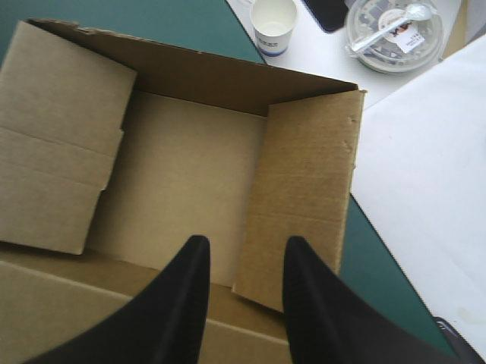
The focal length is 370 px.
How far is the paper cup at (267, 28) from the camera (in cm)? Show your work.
Physical span ≈ 5.3 cm
Opposite edges: (253, 28), (293, 28)
Span in the image = 293 − 253 = 40 px
Depth = focal length × physical span / span in the image = 370 × 5.3 / 40 = 49.0 cm
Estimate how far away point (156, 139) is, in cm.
39.9
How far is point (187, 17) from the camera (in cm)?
43.7
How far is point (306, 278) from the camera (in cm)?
9.1
